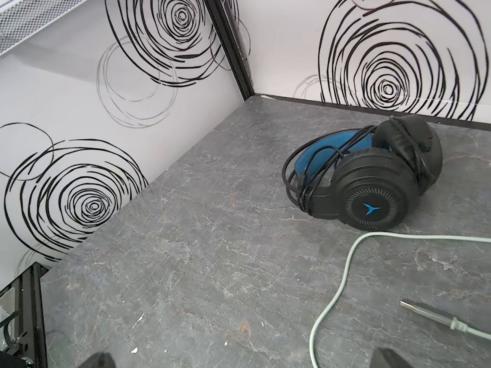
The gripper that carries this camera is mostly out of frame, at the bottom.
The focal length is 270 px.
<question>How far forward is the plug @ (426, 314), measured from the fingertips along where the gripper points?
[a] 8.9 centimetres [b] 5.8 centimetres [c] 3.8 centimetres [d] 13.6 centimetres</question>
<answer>[d]</answer>
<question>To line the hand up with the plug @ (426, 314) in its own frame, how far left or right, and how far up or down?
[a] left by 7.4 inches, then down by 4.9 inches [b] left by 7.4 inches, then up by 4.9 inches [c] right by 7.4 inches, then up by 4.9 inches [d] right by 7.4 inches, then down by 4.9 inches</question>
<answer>[d]</answer>
